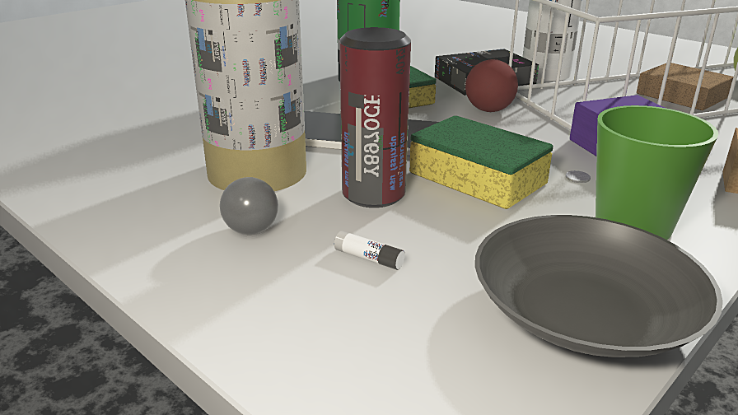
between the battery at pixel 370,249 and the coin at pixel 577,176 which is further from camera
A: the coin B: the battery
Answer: A
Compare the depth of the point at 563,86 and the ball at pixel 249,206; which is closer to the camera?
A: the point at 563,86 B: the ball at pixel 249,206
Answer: B
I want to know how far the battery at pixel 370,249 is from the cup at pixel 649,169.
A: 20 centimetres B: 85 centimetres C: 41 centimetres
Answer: A
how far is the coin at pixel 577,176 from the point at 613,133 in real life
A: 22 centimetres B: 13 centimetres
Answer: B
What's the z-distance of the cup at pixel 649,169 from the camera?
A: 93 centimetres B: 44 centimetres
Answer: B
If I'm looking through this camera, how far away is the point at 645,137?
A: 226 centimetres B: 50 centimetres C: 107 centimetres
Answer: B
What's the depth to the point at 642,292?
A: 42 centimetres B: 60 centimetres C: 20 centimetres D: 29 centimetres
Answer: A
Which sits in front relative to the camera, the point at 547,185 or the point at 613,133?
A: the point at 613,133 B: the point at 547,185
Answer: A
